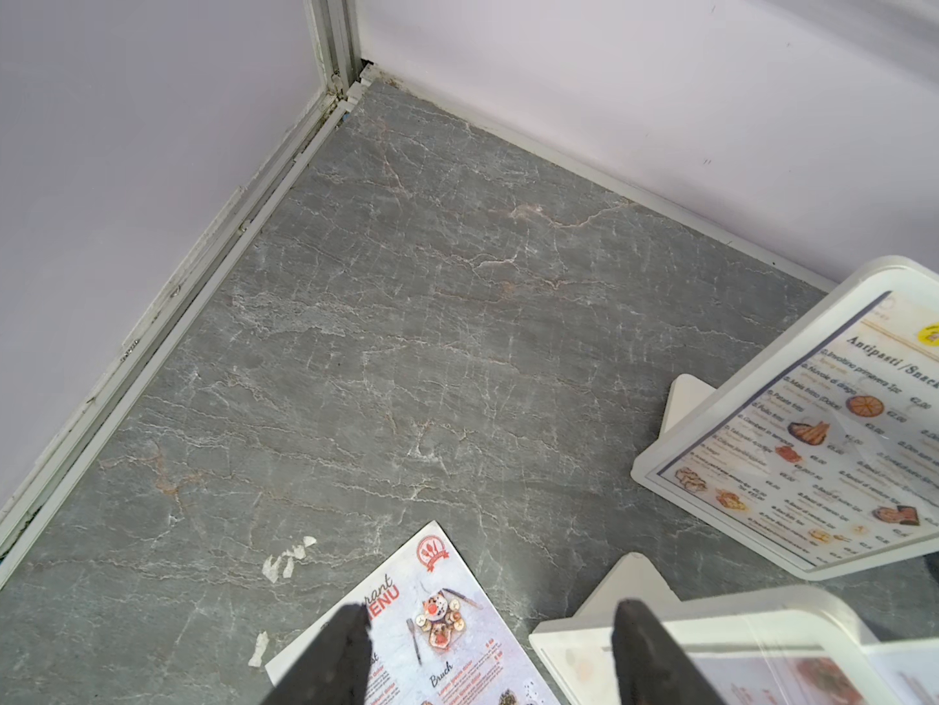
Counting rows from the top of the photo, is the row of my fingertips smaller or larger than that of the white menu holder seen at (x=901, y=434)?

larger

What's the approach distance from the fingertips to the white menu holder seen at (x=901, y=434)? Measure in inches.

5.4 in

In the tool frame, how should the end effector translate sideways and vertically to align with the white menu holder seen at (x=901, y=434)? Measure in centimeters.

right by 22.9 cm / down by 4.3 cm

